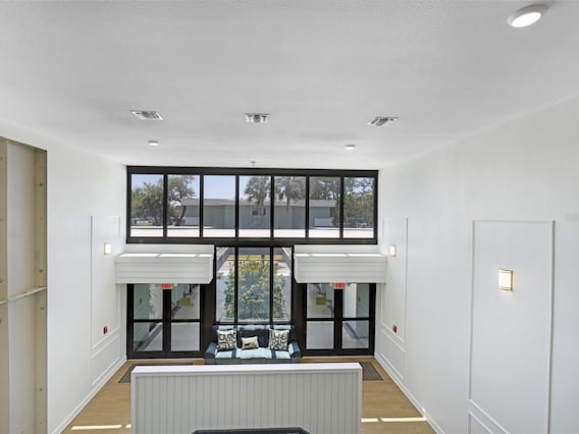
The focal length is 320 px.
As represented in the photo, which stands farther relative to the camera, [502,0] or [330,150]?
[330,150]

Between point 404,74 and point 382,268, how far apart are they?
4.65 meters

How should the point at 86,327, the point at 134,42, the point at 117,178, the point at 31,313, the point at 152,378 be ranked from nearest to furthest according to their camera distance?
the point at 134,42, the point at 152,378, the point at 31,313, the point at 86,327, the point at 117,178

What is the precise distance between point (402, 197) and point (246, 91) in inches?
154

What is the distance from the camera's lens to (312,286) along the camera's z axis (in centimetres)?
654

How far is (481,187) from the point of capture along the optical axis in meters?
3.42

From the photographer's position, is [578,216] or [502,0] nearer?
[502,0]

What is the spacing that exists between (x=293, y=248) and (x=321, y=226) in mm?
728

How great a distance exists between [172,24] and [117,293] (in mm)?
5513

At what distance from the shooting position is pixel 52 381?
3712mm

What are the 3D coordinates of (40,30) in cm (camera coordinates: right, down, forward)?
(-118, -88, 148)

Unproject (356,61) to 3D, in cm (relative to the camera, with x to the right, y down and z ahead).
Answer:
(37, -86, 180)

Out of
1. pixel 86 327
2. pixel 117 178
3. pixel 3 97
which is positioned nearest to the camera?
pixel 3 97

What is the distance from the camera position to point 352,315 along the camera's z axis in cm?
658

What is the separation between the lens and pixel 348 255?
246 inches

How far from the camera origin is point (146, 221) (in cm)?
626

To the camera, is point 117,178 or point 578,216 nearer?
point 578,216

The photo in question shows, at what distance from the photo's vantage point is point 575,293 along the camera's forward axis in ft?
7.86

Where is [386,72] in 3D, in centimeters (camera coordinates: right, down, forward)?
(58, -86, 195)

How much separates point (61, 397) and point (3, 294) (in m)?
1.78

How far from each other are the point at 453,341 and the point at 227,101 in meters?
3.66

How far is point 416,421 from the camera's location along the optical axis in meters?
4.47

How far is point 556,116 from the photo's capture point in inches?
101
